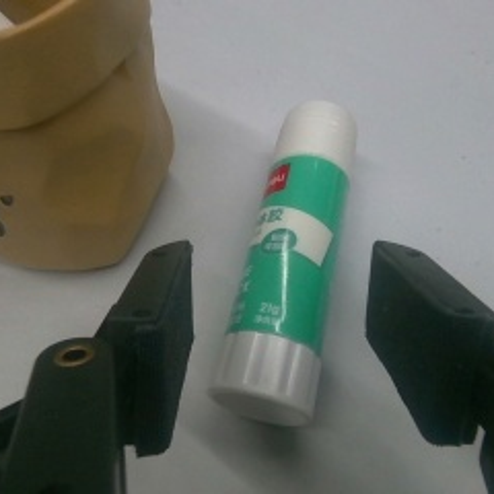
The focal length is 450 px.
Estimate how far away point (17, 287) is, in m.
0.14
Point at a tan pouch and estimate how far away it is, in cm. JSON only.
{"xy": [1, 132], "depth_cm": 8.8}
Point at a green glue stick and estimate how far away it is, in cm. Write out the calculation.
Position in the image: (287, 276)
Opposite edges: (248, 255), (331, 268)
Apparent size = sqrt((331 - 248)^2 + (268 - 255)^2) = 84 px
Physical size ≈ 2.2 cm
Distance = focal length * physical size / apparent size = 450 * 2.2 / 84 = 11.8 cm
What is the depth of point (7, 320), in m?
0.13
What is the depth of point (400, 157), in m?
0.16
